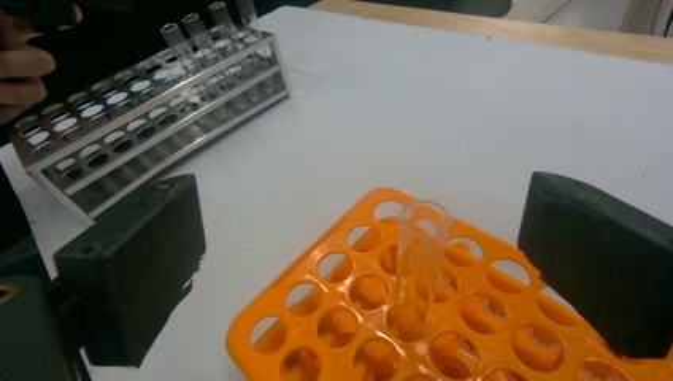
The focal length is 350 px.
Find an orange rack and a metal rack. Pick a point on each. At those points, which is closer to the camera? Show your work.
Orange rack: at (310, 334), depth ≈ 15.3 cm
Metal rack: at (115, 153), depth ≈ 30.4 cm
Depths: 15.3 < 30.4
Closer: orange rack
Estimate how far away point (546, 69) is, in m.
0.346
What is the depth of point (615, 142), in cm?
26.3
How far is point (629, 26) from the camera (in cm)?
124.9
